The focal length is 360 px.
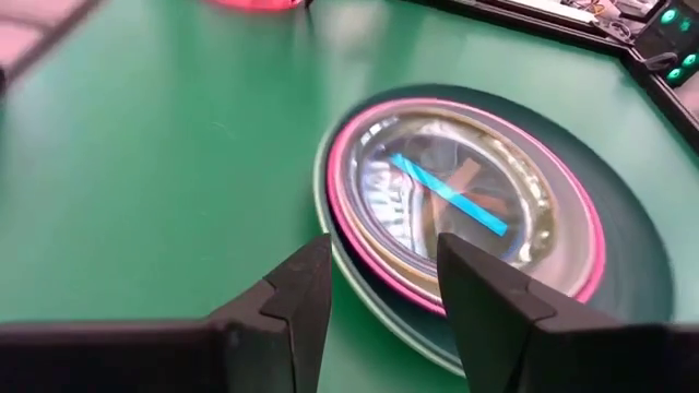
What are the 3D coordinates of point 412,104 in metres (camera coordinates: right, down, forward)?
(0.051, -0.077, 0.290)

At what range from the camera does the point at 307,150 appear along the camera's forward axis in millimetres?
292

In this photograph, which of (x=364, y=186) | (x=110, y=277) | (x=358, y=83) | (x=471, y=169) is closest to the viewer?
(x=110, y=277)

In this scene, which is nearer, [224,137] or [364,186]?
[364,186]

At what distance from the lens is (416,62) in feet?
1.412

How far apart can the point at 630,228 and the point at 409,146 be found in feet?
0.558

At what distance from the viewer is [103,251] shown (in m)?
0.201

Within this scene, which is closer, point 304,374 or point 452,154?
point 304,374

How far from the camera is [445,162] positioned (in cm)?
27.4

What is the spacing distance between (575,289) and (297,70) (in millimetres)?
306

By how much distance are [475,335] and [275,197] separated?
19.5 cm

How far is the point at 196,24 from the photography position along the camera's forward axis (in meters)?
0.375

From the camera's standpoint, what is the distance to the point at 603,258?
228 mm

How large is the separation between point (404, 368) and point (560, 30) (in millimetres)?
632

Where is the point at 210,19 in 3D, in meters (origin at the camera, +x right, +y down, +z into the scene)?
(-0.153, -0.197, 0.387)

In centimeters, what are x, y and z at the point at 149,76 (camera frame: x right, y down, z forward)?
(-17.4, -10.5, 30.5)

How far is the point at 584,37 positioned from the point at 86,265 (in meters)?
0.745

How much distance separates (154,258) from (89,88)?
0.172 meters

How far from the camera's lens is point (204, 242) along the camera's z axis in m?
0.220

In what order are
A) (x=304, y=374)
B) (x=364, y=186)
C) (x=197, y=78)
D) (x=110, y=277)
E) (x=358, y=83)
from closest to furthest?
(x=304, y=374) → (x=110, y=277) → (x=364, y=186) → (x=197, y=78) → (x=358, y=83)

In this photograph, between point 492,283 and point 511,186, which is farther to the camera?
point 511,186

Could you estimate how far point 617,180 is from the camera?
0.277 metres

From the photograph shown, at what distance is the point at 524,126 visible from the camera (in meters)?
0.301
